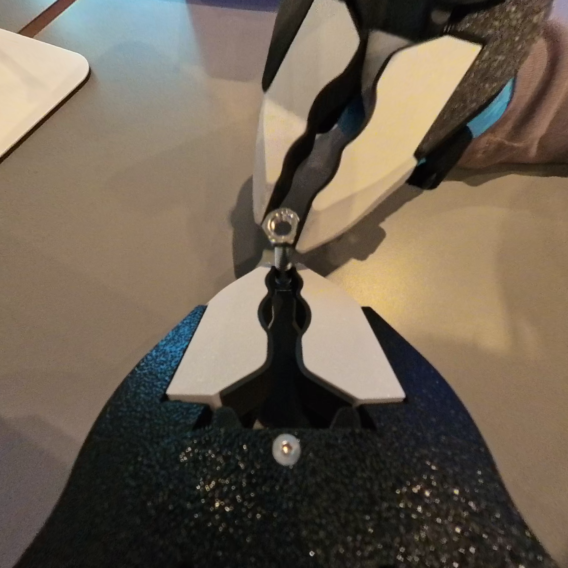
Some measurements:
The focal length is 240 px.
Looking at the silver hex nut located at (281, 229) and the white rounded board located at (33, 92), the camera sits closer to the silver hex nut.
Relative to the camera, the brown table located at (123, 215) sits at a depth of 17 cm.
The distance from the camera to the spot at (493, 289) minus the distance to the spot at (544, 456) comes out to 3 cm.
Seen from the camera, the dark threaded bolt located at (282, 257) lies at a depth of 12 cm.
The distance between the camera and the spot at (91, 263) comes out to 16 cm.
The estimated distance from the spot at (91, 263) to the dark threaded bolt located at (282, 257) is 13 cm.
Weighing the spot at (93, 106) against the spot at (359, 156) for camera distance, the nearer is the spot at (359, 156).
